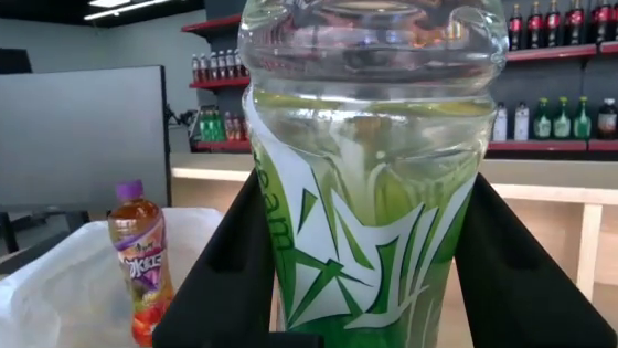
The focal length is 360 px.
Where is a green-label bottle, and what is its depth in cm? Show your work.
Location: (542, 122)
Edge pixels: (542, 98), (542, 138)
Apparent span = 138 - 98 = 40 px
True span: about 18.3 cm
Distance from the camera = focal length * true span / apparent span = 360 * 18.3 / 40 = 164.7 cm
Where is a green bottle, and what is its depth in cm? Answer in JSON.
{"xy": [582, 122], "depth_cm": 157.4}
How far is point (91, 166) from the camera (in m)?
0.765
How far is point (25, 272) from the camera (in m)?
0.435
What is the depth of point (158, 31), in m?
3.721
